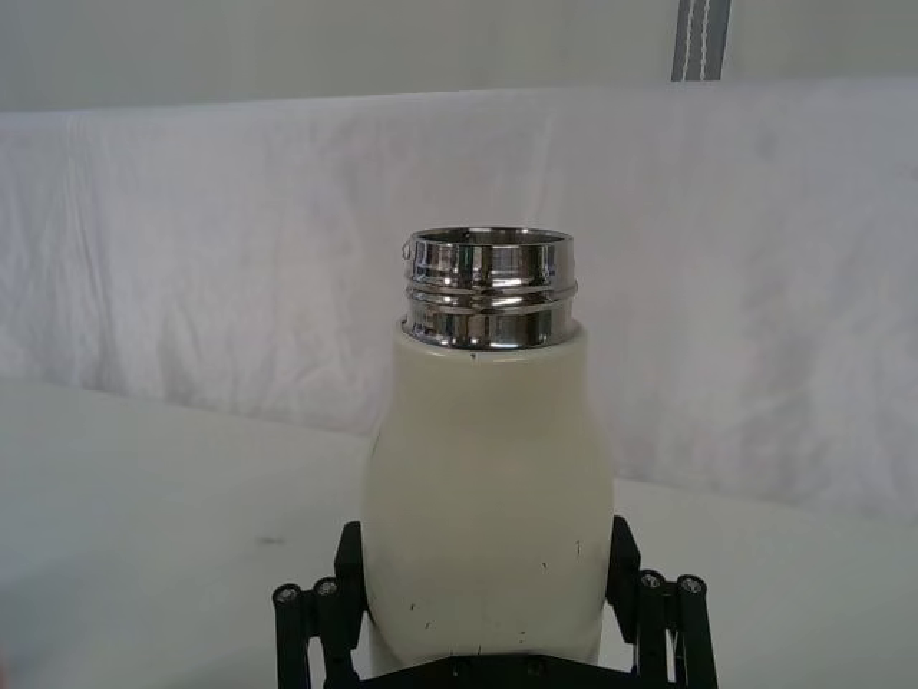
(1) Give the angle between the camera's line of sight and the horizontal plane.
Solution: 17 degrees
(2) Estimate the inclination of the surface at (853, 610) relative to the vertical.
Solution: 90 degrees
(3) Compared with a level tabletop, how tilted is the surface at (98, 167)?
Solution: 89 degrees
